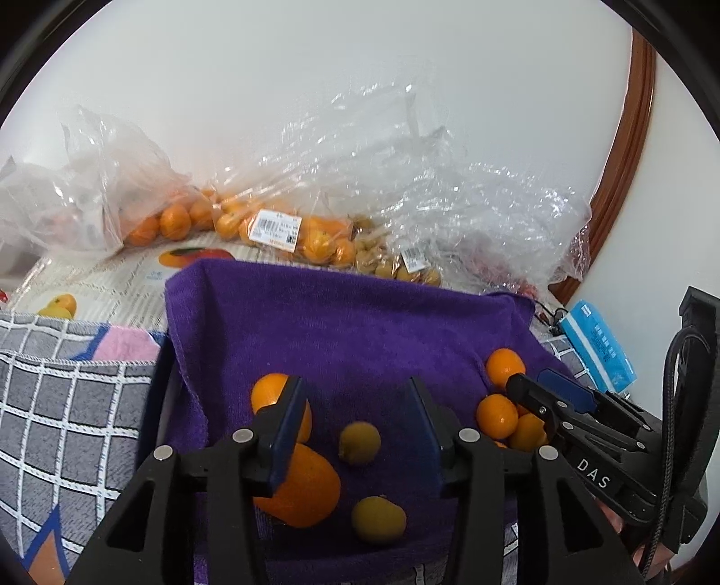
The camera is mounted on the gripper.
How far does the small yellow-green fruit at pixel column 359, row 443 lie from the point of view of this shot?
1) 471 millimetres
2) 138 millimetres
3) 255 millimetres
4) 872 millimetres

2

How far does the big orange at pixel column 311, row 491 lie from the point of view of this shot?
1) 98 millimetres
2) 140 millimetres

1

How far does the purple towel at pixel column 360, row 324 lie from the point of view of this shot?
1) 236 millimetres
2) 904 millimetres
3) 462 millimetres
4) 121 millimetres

1

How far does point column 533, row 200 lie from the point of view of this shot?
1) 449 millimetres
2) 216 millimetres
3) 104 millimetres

2

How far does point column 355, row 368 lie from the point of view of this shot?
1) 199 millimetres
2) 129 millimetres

1

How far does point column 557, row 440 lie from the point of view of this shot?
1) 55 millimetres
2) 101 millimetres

2

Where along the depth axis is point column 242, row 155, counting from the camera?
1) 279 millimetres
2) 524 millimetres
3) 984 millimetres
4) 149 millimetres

1

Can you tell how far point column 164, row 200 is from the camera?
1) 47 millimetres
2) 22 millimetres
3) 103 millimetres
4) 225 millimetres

4

